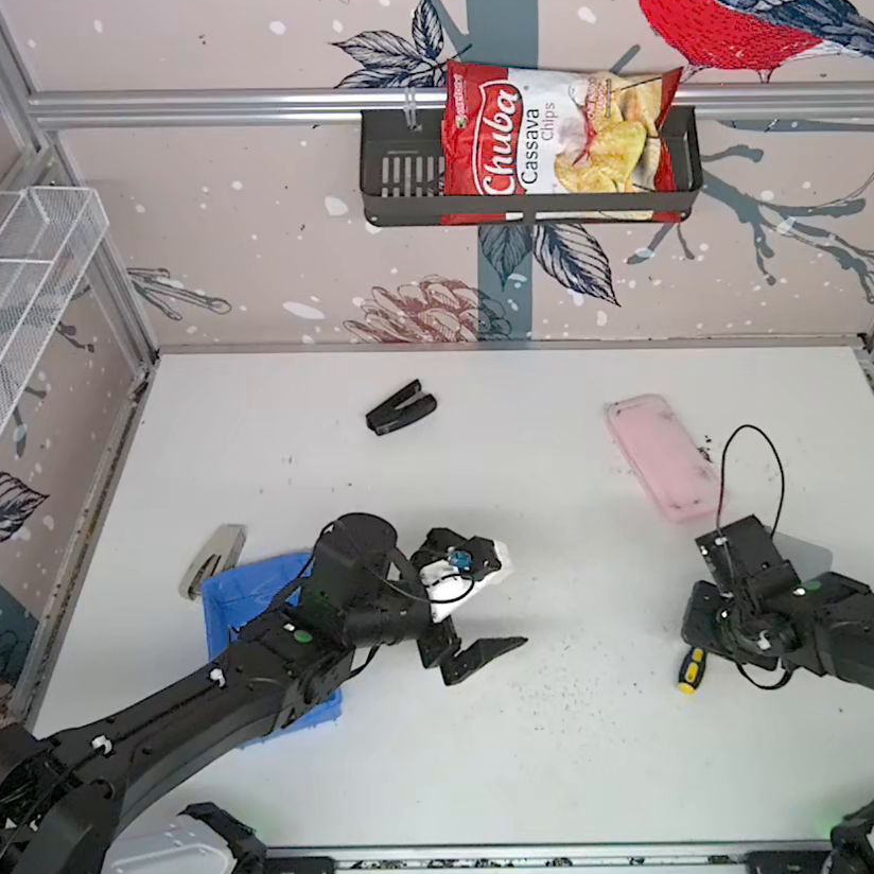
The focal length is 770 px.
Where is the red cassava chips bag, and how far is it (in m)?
(508, 132), 0.892 m
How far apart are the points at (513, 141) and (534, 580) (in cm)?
53.2
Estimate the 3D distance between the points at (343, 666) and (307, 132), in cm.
68.3
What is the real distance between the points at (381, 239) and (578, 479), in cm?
45.1
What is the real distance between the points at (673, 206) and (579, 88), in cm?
17.7
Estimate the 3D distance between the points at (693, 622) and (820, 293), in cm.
65.0
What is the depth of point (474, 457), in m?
1.102
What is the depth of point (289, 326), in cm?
124.7
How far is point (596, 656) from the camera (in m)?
0.909
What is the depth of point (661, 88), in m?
0.868
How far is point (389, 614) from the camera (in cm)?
69.8
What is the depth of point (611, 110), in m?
0.866
